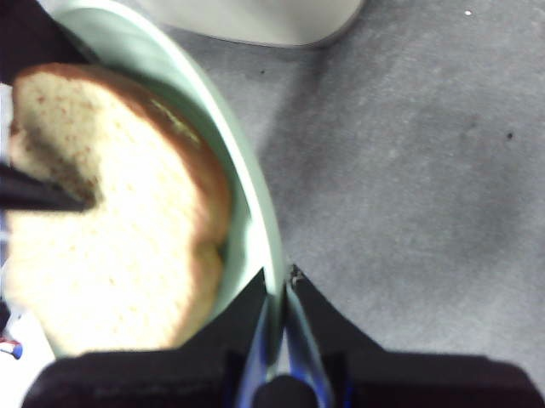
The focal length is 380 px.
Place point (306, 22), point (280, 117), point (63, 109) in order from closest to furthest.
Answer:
point (63, 109) → point (306, 22) → point (280, 117)

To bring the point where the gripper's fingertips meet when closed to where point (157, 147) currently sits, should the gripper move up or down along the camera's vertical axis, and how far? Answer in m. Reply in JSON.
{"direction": "up", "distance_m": 0.047}

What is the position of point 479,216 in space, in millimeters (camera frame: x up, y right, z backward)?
(-9, 126, -244)

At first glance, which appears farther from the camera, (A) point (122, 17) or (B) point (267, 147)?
(B) point (267, 147)

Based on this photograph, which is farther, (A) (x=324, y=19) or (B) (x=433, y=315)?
(A) (x=324, y=19)

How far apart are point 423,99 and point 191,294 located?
21.4 cm

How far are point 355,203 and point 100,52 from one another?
0.190m

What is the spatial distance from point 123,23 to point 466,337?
0.805 ft

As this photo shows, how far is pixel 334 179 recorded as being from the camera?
0.297 meters

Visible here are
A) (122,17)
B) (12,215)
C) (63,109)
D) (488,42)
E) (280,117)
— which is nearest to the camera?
(122,17)

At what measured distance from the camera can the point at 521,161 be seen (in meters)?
0.239

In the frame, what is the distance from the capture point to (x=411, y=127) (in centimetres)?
27.1

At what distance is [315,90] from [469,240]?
0.168m

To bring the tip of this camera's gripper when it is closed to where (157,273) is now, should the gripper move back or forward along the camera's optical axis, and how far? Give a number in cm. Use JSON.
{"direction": "forward", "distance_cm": 2.0}

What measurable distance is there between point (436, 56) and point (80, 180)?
0.812 ft

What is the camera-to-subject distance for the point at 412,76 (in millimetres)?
283

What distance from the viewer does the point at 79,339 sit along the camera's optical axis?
0.587ft

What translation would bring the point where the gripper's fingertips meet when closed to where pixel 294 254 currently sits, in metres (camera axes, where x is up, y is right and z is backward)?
(-0.015, 0.012, -0.166)

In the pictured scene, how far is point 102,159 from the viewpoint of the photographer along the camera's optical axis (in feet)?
0.515

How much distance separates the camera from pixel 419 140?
0.267 metres

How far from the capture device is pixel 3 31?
0.509 ft

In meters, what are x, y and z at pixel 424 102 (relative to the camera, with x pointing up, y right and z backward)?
(0.071, 0.102, -0.271)

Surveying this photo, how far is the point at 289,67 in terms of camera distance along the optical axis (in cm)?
34.1

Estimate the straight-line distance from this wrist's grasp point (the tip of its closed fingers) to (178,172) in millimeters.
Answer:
53

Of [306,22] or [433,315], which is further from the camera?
[306,22]

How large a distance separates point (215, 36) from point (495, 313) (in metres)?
0.334

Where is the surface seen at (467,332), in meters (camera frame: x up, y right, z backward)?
(-0.080, 0.115, -0.236)
